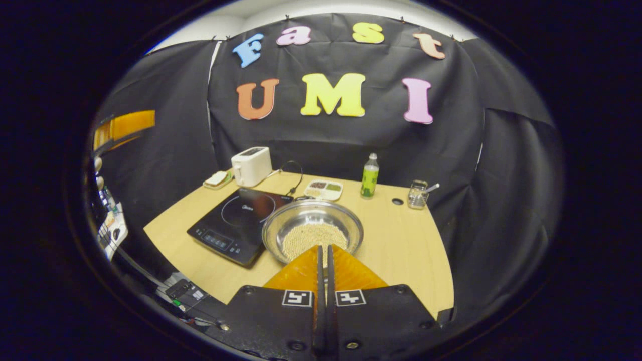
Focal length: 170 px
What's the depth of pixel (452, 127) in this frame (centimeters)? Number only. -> 64.1
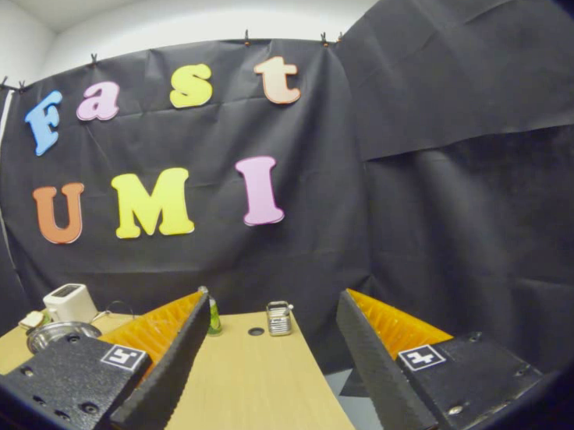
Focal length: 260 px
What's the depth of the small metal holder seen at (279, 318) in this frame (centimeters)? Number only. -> 72.9
